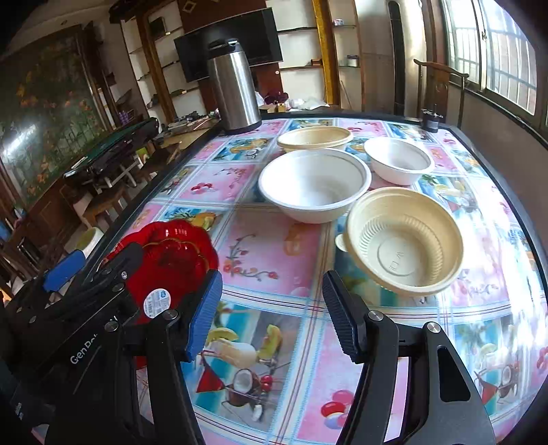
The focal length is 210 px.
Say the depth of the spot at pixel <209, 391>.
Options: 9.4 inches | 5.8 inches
5.8 inches
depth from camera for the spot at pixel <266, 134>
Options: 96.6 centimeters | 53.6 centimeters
53.6 centimeters
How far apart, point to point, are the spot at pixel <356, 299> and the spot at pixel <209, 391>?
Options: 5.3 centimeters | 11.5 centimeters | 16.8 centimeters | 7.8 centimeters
16.8 centimeters
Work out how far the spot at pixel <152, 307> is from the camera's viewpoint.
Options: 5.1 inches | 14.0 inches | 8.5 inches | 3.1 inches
8.5 inches
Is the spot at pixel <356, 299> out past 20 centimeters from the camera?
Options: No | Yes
No
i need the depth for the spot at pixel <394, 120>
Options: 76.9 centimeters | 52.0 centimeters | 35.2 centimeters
52.0 centimeters
